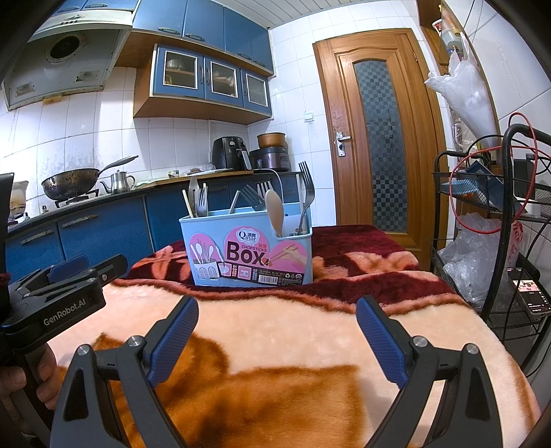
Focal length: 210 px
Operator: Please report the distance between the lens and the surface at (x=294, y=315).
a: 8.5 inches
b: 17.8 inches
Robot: a: 8.5 inches
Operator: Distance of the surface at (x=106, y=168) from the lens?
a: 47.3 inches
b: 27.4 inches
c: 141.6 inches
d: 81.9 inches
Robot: b: 27.4 inches
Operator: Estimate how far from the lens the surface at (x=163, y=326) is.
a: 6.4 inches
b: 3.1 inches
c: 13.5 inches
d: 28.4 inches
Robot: b: 3.1 inches
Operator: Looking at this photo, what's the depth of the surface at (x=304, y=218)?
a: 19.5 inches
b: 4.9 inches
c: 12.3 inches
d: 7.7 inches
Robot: c: 12.3 inches
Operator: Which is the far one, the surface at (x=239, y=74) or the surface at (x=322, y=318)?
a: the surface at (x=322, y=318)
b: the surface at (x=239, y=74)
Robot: b: the surface at (x=239, y=74)
